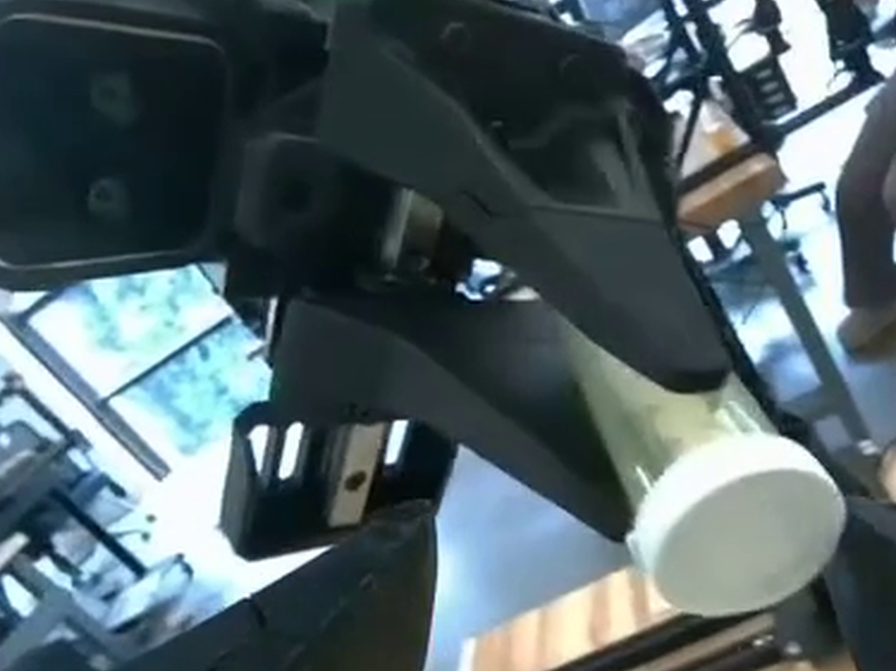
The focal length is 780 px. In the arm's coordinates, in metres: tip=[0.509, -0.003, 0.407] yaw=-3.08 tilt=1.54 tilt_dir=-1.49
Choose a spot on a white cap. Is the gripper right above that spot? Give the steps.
White cap: pixel (744, 531)
Where the gripper would land: (628, 534)
Offset right in the image ≈ 0.015 m
Offset up in the image ≈ -0.010 m
Image right, in the arm's axes = (cos(yaw), sin(yaw)) = (cos(-3.08), sin(-3.08)) = (-0.998, -0.062)
Image up, in the arm's axes = (-sin(yaw), cos(yaw)) = (0.062, -0.998)
Move = offset right * image right + offset up * image up = 0.015 * (-0.998, -0.062) + (-0.010) * (0.062, -0.998) = (-0.016, 0.009) m
New position = tip + move = (0.509, -0.003) + (-0.016, 0.009) = (0.493, 0.006) m
Distance to move = sqrt((-0.016)^2 + 0.009^2) = 0.018 m
Lined up (within 0.02 m)? 0.018 < 0.02, so yes
